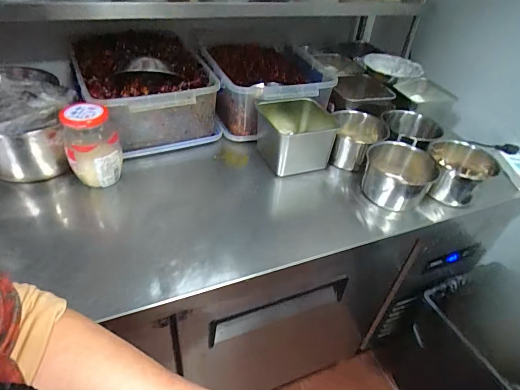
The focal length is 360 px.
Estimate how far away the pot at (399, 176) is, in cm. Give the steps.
Edges: (362, 176), (438, 176)
True span ≈ 16.8 cm
Span in the image = 438 − 362 = 76 px
Depth = focal length × true span ÷ span in the image = 360 × 16.8 ÷ 76 = 79.6 cm
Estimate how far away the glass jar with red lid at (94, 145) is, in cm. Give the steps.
Edges: (82, 102), (102, 188)
True span ≈ 17.6 cm
Span in the image = √((102 − 82)² + (188 − 102)²) = 88 px
Depth = focal length × true span ÷ span in the image = 360 × 17.6 ÷ 88 = 72.0 cm
